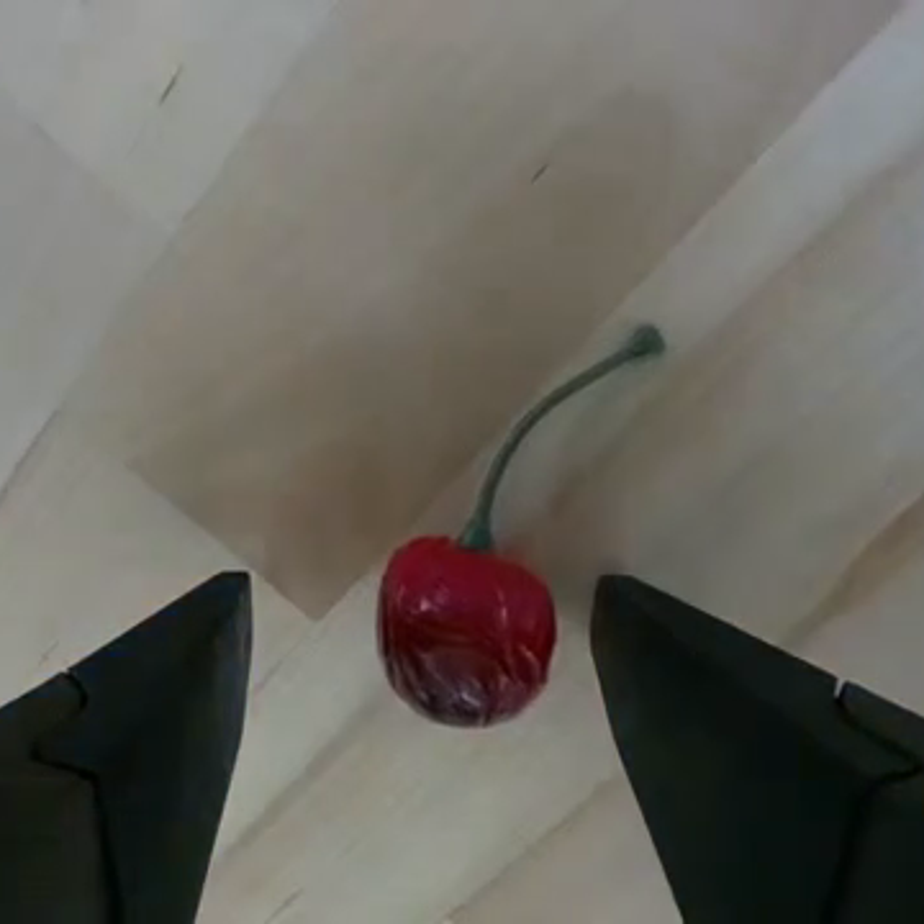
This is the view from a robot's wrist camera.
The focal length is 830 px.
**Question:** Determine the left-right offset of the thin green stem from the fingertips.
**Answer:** Right: 2.4 centimeters.

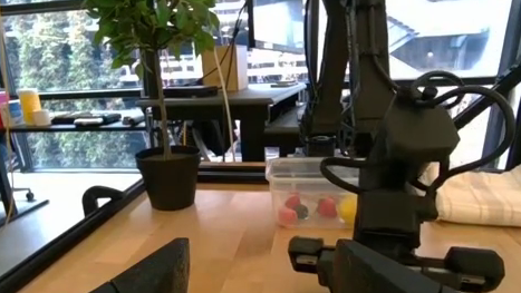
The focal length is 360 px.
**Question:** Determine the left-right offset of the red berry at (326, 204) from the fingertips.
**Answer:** Right: 12.7 centimeters.

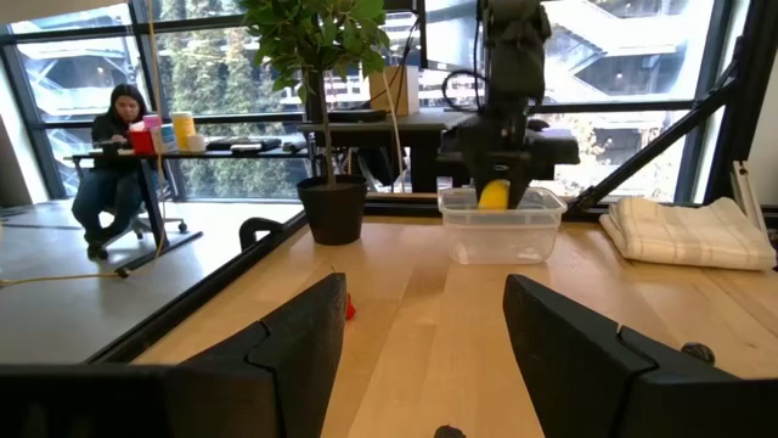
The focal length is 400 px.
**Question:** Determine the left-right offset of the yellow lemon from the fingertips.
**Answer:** Right: 12.5 centimeters.

